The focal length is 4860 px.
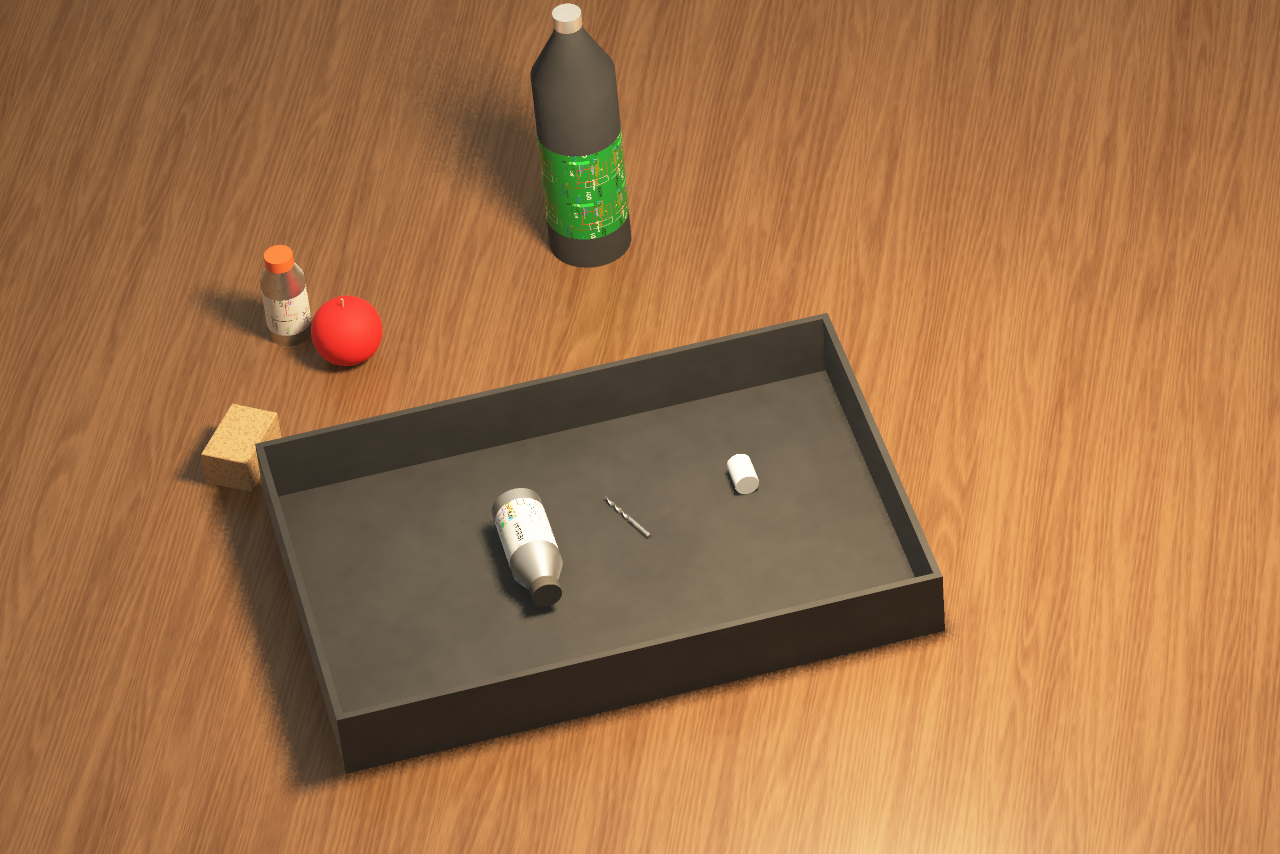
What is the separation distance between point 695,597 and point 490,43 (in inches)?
36.10

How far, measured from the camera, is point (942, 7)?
17.831 ft

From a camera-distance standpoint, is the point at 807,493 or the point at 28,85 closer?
the point at 807,493

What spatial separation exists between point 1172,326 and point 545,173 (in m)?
0.674

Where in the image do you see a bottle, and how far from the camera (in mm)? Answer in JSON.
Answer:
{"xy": [580, 145], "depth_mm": 5043}

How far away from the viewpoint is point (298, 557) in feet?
15.972

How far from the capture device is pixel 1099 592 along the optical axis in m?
4.757

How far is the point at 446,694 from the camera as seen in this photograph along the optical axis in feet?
15.147

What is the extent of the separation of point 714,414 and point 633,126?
477 millimetres

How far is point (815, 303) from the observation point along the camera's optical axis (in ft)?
16.707

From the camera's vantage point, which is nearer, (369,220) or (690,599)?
(690,599)

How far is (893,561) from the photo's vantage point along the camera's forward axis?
4.804m

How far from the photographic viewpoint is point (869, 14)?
5.435 meters

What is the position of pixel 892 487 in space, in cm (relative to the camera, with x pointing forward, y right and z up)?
(479.5, 24.9, -6.0)

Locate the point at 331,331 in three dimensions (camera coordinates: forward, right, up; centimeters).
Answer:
(502.9, -31.9, 9.9)

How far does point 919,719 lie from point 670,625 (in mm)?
276

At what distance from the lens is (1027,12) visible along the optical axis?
17.775ft
